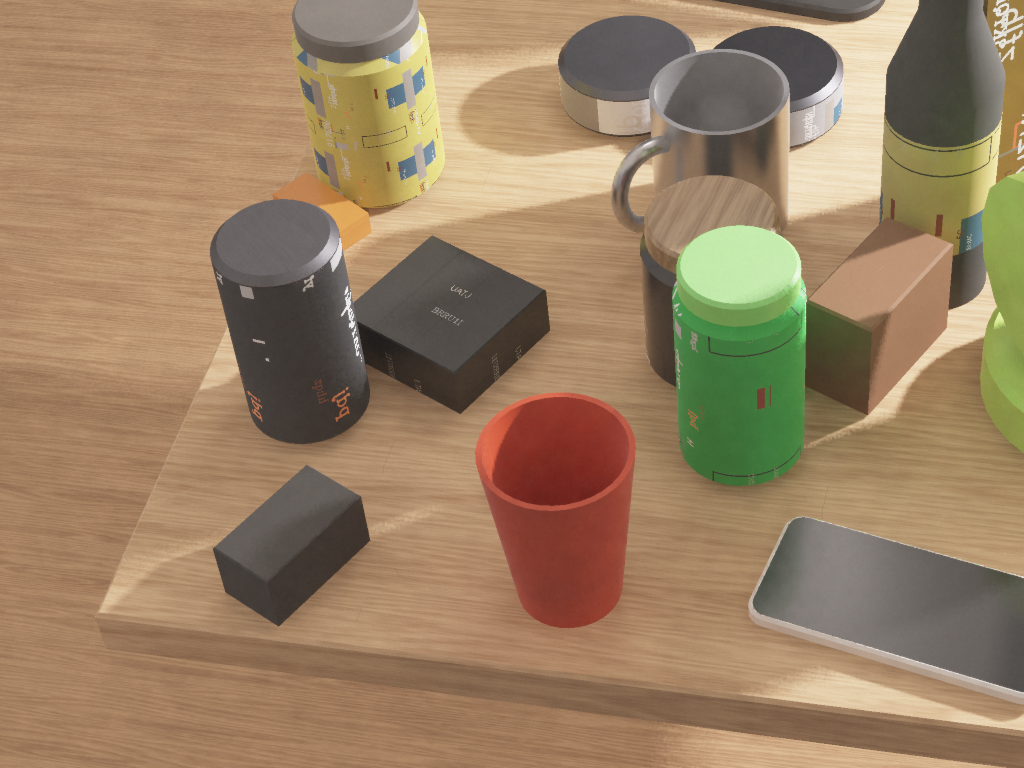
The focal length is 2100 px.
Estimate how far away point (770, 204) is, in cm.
107.4
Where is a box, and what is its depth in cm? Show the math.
Pixel: (292, 544)
Endpoints: (235, 597), (349, 490)
Size in pixels = √((349 − 235)² + (597 − 490)²) = 156 px
Real size ≈ 7.8 cm
Depth = focal length × real size / size in pixels = 2100 × 7.8 / 156 = 105.0 cm
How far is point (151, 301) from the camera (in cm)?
253.4
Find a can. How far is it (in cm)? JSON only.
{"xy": [617, 72], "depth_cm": 126.8}
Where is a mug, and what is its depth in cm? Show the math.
Pixel: (714, 106)
Endpoints: (646, 141), (788, 141)
Size in pixels = 788 − 646 = 142 px
Real size ≈ 7.9 cm
Depth = focal length × real size / size in pixels = 2100 × 7.9 / 142 = 116.8 cm
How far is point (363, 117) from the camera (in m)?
1.20
